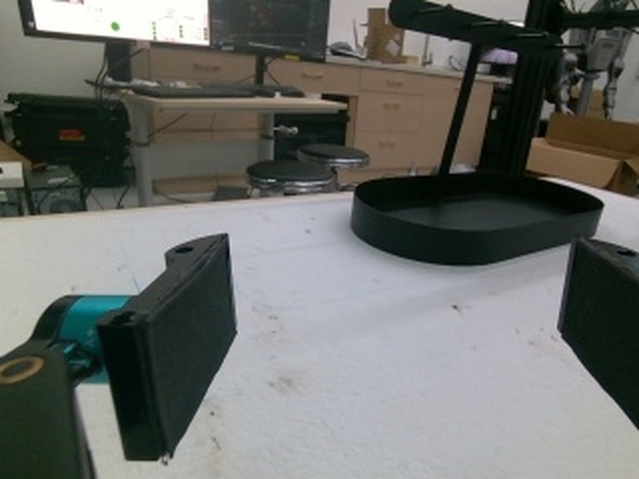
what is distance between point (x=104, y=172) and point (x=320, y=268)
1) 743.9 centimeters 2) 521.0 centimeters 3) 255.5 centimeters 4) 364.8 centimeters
3
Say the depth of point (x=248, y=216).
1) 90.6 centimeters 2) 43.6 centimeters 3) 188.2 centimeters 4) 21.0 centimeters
2
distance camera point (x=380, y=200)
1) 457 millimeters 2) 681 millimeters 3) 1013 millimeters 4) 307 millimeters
1
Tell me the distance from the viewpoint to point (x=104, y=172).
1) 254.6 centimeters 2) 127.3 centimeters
1
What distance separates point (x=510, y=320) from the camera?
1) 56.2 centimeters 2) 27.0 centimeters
2
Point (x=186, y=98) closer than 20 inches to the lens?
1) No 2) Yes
1
